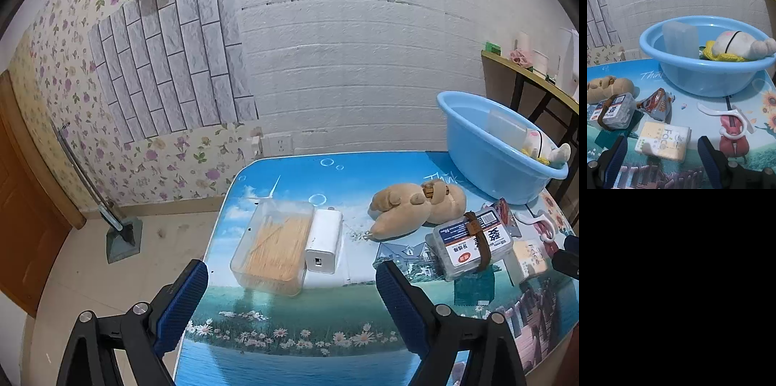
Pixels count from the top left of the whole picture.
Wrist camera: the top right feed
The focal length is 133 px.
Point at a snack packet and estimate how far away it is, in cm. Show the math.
Position in the image: (658, 106)
Opposite edges: (648, 114), (664, 89)
Size in the image = sqrt((664 - 648)**2 + (114 - 89)**2) = 30 px
True size ~ 4.4 cm
Depth = focal length * true size / size in the image = 133 * 4.4 / 30 = 19.5 cm
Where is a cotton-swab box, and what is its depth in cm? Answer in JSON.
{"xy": [615, 111], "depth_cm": 17.3}
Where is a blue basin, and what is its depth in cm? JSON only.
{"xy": [707, 78], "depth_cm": 16.8}
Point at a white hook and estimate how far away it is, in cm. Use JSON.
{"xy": [737, 113], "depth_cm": 17.4}
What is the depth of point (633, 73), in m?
0.311
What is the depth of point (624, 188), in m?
0.143
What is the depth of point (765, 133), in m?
0.155
